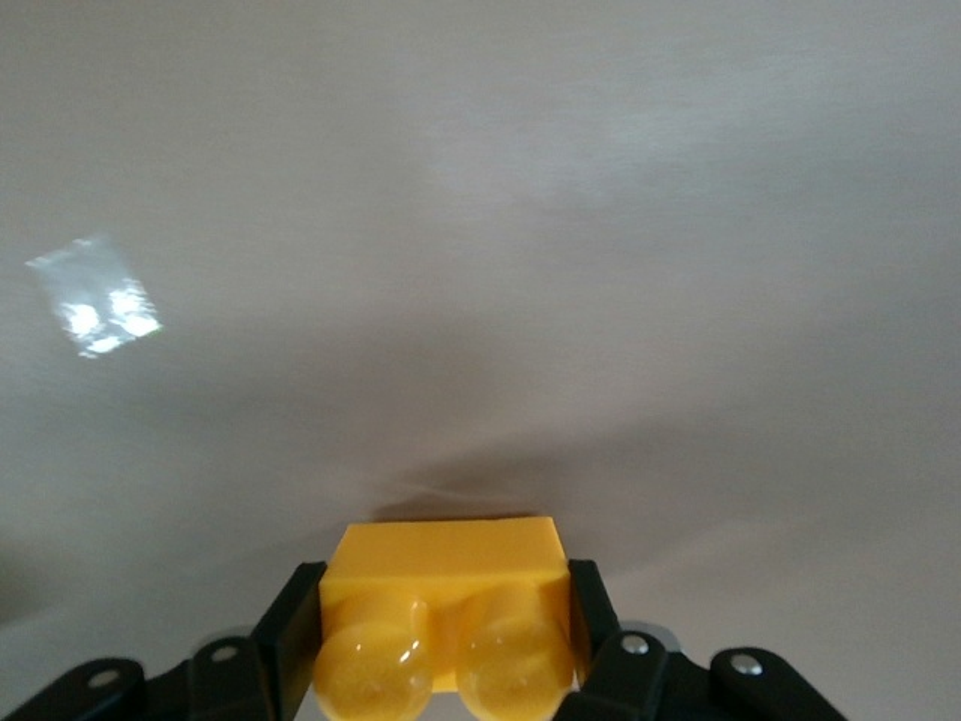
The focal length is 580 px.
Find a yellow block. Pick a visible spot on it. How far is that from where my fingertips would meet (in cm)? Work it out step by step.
Where the fingertips would meet: pixel (448, 587), depth ≈ 16.4 cm
Yellow block: pixel (431, 604), depth ≈ 14.0 cm
Forward = object depth - fingertip depth = 14.0 - 16.4 = -2.4 cm
Right of the fingertips ≈ -0.3 cm
Down from the fingertips ≈ -0.5 cm
Total distance = √(forward² + right² + down²) = √((-2.4)² + (-0.3)² + (-0.5)²) = 2.5 cm
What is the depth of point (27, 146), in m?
0.156
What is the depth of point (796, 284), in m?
0.180
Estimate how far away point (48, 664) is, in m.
0.181
